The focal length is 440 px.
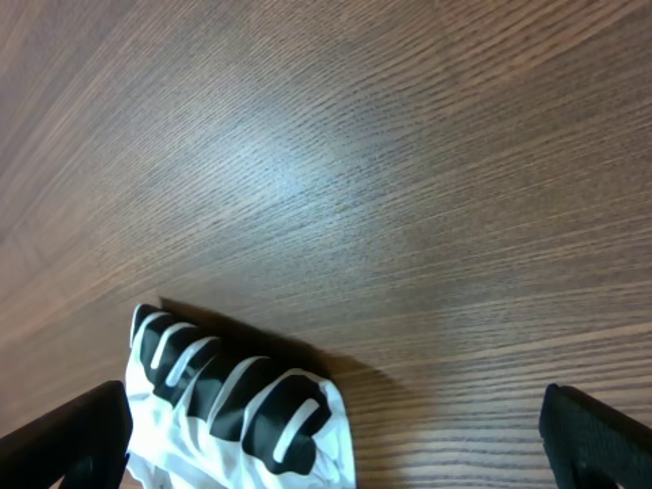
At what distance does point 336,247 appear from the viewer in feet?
0.851

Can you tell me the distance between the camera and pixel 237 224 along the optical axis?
0.296 m

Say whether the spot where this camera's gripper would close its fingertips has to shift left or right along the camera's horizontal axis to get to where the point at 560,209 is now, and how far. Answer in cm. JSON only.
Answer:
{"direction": "right", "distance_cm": 9.9}

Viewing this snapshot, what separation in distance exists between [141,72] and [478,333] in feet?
0.886

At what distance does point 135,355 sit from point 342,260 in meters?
0.185

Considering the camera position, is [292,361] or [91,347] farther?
[91,347]

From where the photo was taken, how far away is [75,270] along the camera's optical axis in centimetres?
42.9

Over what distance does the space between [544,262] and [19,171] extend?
459 mm

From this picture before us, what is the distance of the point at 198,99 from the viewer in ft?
0.918

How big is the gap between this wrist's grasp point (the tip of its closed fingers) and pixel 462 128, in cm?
15.0

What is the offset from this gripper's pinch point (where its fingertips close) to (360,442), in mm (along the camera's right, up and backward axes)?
(20, -100, -204)

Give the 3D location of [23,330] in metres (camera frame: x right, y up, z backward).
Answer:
(-0.360, -0.103, -0.538)

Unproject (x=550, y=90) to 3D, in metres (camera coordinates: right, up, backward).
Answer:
(0.093, 0.064, -0.177)

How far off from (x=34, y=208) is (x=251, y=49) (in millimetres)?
310

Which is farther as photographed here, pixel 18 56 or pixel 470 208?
pixel 18 56

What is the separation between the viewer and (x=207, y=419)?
271 mm

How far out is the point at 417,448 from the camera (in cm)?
27.4

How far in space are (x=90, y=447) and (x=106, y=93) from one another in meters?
0.308

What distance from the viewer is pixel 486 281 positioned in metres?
0.217

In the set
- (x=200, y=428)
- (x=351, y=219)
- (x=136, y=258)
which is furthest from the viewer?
(x=136, y=258)

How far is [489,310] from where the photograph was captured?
221 millimetres

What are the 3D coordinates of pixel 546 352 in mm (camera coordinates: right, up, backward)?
(109, -53, -212)

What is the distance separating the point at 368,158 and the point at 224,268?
14.2cm

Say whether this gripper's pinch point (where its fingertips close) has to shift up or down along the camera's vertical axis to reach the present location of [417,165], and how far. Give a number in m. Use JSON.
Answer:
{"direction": "up", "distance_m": 0.074}

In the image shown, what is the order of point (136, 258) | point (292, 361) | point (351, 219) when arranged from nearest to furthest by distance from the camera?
point (351, 219) < point (292, 361) < point (136, 258)

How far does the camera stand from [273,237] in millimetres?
283

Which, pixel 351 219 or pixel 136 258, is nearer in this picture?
pixel 351 219
